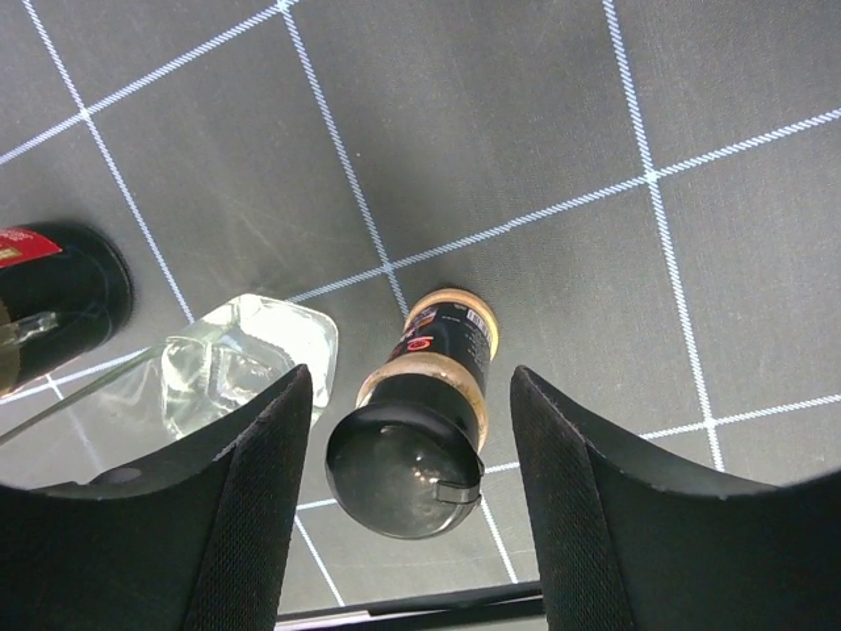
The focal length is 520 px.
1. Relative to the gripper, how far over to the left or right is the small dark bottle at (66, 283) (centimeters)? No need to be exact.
15 cm left
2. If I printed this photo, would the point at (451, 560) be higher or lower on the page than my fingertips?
lower
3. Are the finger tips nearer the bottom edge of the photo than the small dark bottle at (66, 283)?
yes
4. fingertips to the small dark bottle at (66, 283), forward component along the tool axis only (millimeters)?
71 mm
